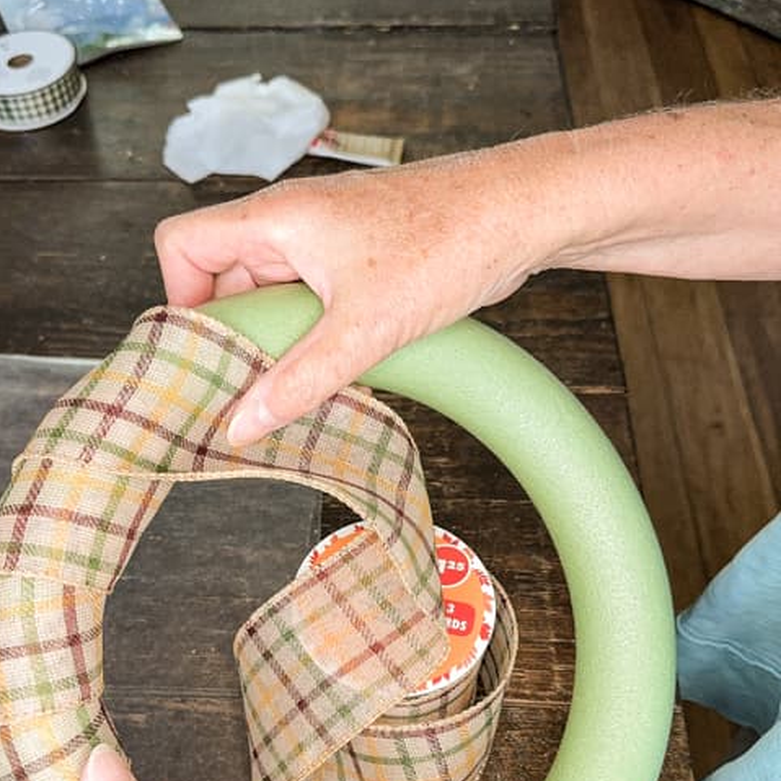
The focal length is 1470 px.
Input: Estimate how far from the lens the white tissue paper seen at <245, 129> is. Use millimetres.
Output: approximately 883 mm
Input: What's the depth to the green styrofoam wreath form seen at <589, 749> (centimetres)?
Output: approximately 61.0 cm
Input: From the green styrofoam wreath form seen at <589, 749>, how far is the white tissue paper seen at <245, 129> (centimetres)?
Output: approximately 45.3 cm
